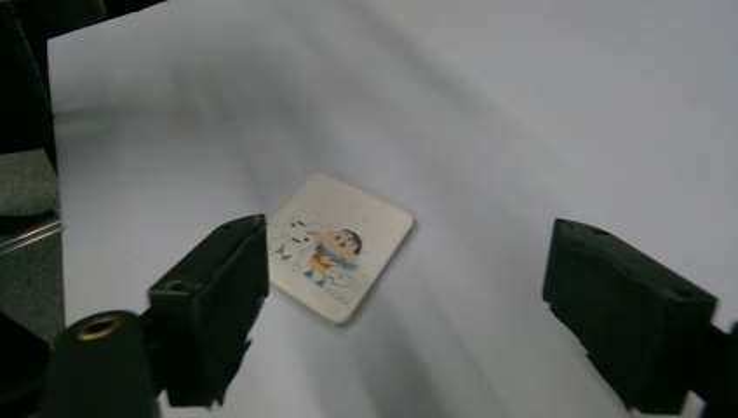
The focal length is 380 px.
depth from camera for the card
(in cm) Tell me briefly. If something is missing from the image, reply 'can't see it'.
Answer:
The camera depth at the card is 16.6 centimeters.
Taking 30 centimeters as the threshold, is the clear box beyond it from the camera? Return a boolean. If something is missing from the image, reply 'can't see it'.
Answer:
can't see it
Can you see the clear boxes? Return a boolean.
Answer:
false
